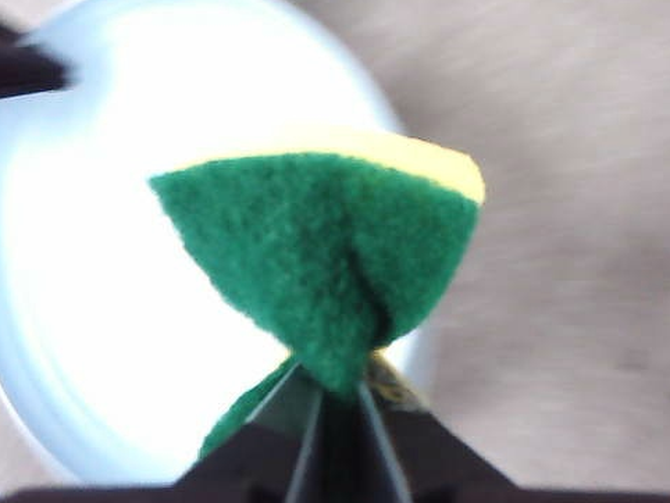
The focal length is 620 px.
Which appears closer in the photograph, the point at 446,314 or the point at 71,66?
the point at 71,66

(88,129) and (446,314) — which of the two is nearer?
(88,129)

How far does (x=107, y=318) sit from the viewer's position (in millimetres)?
286

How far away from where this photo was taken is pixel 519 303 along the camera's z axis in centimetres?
30.5

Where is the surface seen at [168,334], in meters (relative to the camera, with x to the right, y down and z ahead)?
(-0.072, 0.036, 0.271)

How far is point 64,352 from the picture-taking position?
0.942ft

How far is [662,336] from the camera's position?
28.2 cm

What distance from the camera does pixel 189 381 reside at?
26.4 centimetres

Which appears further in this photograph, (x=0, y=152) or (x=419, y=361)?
(x=419, y=361)

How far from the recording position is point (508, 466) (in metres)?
0.287

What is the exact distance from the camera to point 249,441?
0.300ft

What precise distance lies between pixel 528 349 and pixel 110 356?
0.635 ft

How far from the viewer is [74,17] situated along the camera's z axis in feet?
0.807

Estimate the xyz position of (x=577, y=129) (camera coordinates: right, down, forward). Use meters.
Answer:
(0.125, -0.063, 0.322)

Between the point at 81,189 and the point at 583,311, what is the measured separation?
0.767 ft

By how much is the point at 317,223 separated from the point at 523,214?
0.737ft

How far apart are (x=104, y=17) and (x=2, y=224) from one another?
0.333 ft

